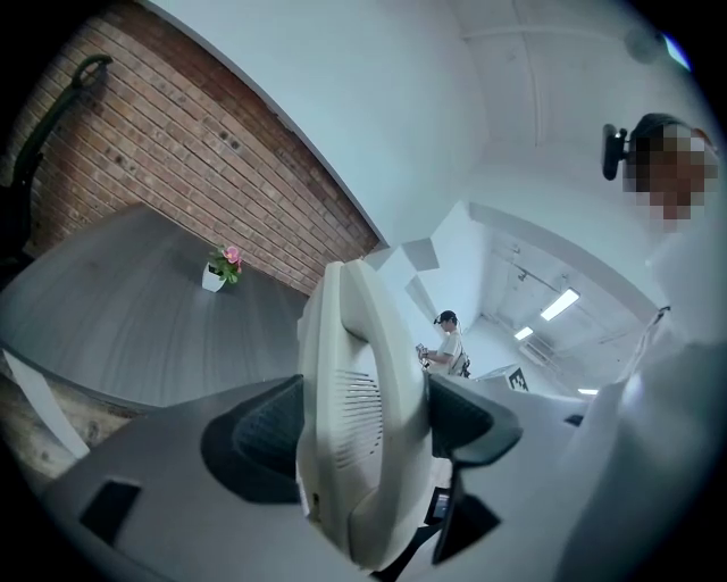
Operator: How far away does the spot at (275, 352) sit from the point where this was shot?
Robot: 49cm
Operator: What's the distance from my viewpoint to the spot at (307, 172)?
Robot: 76cm
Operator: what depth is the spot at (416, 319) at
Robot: 246cm
